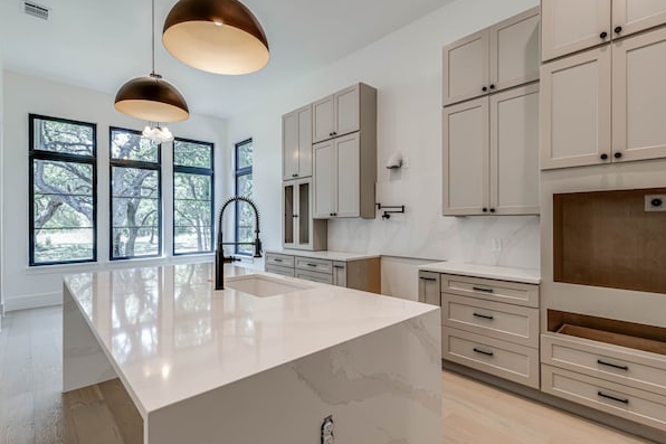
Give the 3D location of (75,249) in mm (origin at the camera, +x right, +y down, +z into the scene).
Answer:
(-3884, 425, 5197)

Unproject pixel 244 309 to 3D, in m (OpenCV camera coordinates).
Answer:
(-0.36, 0.36, 1.39)

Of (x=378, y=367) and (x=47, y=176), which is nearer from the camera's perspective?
(x=378, y=367)

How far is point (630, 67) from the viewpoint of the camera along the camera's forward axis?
1.87 m

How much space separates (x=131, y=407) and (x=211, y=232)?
462 cm

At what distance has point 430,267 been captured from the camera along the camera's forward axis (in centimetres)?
274

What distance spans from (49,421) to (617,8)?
409cm

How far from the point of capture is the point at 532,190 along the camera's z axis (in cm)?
239

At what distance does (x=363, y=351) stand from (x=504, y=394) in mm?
1826

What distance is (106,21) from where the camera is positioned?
348 centimetres

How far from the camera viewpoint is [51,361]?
299 cm

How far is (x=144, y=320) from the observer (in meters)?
1.24

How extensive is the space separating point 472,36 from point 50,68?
17.0ft

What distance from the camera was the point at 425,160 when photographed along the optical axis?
3353 millimetres

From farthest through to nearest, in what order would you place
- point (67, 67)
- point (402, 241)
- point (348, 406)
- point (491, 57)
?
1. point (67, 67)
2. point (402, 241)
3. point (491, 57)
4. point (348, 406)

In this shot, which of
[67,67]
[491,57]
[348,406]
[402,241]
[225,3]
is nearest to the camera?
[348,406]

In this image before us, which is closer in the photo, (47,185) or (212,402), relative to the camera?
(212,402)

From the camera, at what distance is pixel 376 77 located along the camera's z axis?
3.85 m

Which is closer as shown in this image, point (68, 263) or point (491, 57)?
point (491, 57)

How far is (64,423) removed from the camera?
6.74 ft

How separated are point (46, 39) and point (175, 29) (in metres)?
3.52

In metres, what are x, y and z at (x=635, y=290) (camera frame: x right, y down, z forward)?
(1.78, 0.40, 1.97)

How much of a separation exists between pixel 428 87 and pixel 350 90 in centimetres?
85
